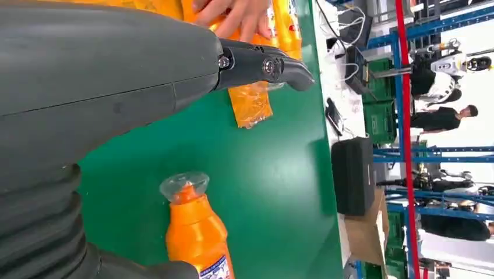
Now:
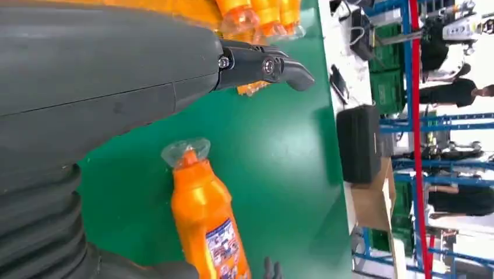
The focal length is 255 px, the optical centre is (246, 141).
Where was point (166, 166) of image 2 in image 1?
[164, 200]
